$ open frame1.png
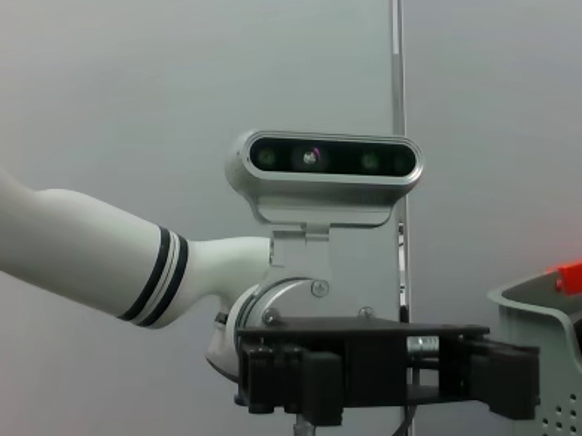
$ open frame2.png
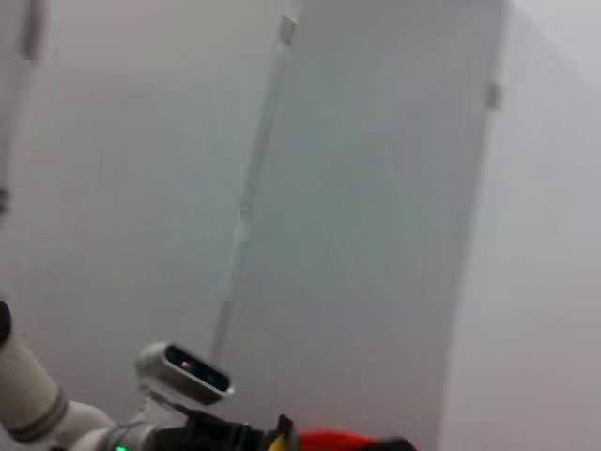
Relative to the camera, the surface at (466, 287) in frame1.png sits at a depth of 749 mm.
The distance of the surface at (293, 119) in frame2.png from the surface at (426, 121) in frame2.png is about 233 mm.
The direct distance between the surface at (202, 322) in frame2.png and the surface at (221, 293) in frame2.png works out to 49 mm.
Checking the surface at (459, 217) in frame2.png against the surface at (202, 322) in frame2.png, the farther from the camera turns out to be the surface at (459, 217) in frame2.png.
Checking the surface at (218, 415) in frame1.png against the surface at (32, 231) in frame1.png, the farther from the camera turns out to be the surface at (218, 415) in frame1.png.
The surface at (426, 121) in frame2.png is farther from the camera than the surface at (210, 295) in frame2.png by 147 mm.
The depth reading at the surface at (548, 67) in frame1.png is 723 mm.
